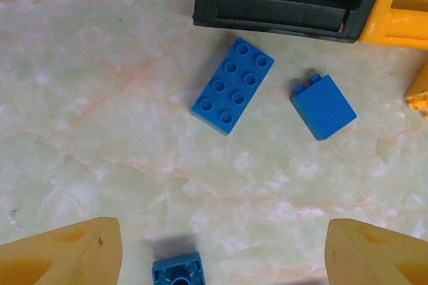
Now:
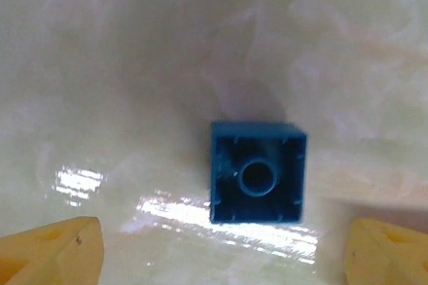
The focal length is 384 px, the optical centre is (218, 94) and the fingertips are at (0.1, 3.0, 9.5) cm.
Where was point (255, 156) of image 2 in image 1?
[177, 276]
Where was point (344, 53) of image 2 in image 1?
[218, 206]
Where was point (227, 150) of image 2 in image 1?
[161, 276]
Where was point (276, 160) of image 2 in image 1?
[189, 275]
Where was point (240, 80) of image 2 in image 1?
[165, 234]
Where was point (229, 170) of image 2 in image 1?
out of view
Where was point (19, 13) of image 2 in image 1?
[41, 227]
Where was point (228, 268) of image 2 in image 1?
out of view
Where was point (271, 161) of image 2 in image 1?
[186, 277]
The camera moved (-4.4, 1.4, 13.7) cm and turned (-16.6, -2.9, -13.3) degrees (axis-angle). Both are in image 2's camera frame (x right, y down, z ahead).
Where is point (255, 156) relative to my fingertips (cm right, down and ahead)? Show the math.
Match in image 1: (177, 276)
Lens distortion: small
With the camera's turn undone = (177, 276) rotated by (16.6, 2.9, 13.3) degrees = (174, 143)
Disparity in x = 174 - 255 = -81 px
Pixels from centre = 174 - 218 = -44 px
Depth = (focal length * move right - pixels from centre * move ahead) / disparity = (384 * (-4.4) - (-44) * 13.7) / (-81) = (-1689.6 - (-602.8)) / (-81) = -1086.8 / (-81) = 13.4 cm
Right of the camera = (x - centre x) * depth / focal length = (255 - 218) * 13.4 / 384 = 1.3 cm
Down from the camera = (y - centre y) * depth / focal length = (156 - 94) * 13.4 / 384 = 2.2 cm
Offset = (right, down, depth) - fingertips = (1.3, 2.2, 13.4) - (0.1, 3.0, 9.5) = (1.2, -0.8, 3.9) cm
Between the fingers? no
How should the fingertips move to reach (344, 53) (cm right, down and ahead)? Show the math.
Match in image 1: (218, 206)
Lens distortion: small
With the camera's turn undone = (218, 206) rotated by (16.6, 2.9, 13.3) degrees = (225, 92)
Disparity in x = 225 - 344 = -119 px
Pixels from centre = 225 - 218 = 7 px
Depth = (focal length * move right - pixels from centre * move ahead) / disparity = (384 * (-4.4) - 7 * 13.7) / (-119) = (-1689.6 - 95.9) / (-119) = -1785.5 / (-119) = 15.0 cm
Right of the camera = (x - centre x) * depth / focal length = (344 - 218) * 15.0 / 384 = 4.9 cm
Down from the camera = (y - centre y) * depth / focal length = (53 - 94) * 15.0 / 384 = -1.6 cm
Offset = (right, down, depth) - fingertips = (4.9, -1.6, 15.0) - (0.1, 3.0, 9.5) = (4.8, -4.6, 5.5) cm
Between the fingers? no
